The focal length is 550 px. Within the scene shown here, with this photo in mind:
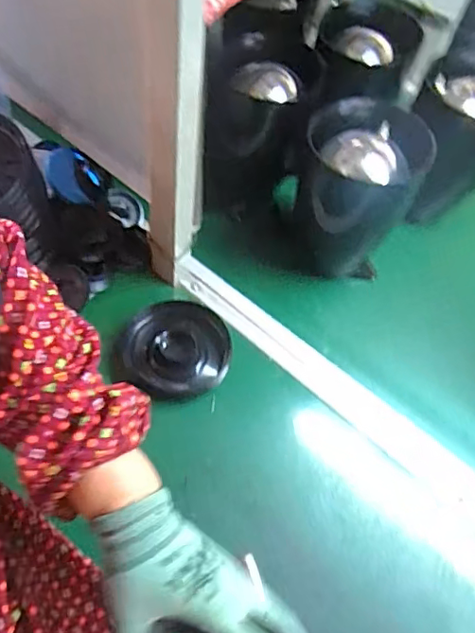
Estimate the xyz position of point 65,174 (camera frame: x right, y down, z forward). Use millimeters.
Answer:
(-236, -193, 739)

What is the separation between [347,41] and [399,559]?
0.619 metres

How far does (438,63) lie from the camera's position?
2.305 ft

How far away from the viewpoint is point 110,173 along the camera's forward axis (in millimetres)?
719

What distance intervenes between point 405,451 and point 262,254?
30.1 centimetres

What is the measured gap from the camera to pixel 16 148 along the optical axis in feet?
1.832

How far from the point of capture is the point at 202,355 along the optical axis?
63.8 centimetres

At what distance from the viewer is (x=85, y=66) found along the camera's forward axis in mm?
632

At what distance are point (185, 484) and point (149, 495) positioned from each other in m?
0.192

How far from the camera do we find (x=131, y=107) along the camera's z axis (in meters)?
0.605

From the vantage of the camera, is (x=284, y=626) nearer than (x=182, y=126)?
Yes

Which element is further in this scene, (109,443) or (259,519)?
(259,519)

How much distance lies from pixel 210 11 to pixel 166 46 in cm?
6.5

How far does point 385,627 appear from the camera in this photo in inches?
20.26

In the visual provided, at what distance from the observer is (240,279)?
0.745 meters

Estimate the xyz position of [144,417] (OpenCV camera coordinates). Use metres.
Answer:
(-0.070, 0.076, 0.401)

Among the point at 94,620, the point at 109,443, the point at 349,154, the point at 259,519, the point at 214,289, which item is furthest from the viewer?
the point at 214,289

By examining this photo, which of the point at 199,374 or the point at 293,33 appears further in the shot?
the point at 293,33

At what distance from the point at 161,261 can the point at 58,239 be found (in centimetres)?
13.5

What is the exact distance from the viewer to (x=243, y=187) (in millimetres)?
717

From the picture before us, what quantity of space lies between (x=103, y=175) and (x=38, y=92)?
14.3 cm

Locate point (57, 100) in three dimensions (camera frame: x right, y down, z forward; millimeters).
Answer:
(-239, -283, 718)

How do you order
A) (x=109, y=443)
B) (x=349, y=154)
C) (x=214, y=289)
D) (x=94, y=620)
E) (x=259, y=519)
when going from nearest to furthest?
(x=109, y=443) < (x=94, y=620) < (x=259, y=519) < (x=349, y=154) < (x=214, y=289)
